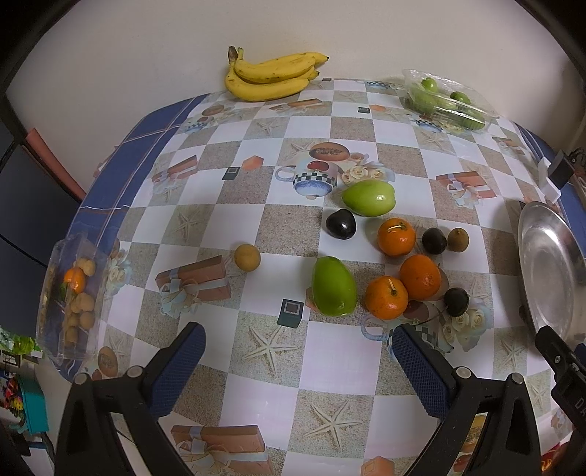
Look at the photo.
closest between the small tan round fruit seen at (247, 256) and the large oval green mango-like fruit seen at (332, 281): The large oval green mango-like fruit.
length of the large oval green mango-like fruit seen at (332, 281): 5 centimeters.
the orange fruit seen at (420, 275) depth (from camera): 16 centimeters.
